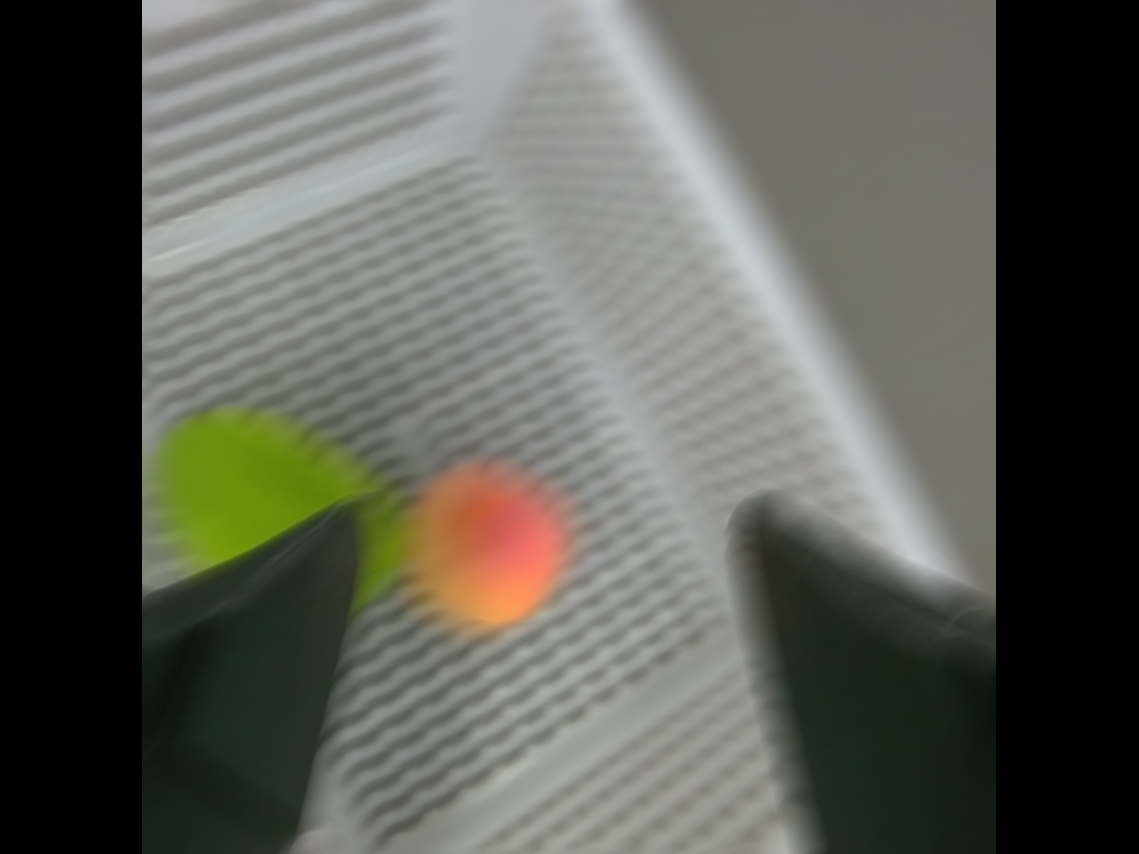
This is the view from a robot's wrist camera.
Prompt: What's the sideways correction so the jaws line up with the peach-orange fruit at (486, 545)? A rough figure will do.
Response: 23 millimetres to the left

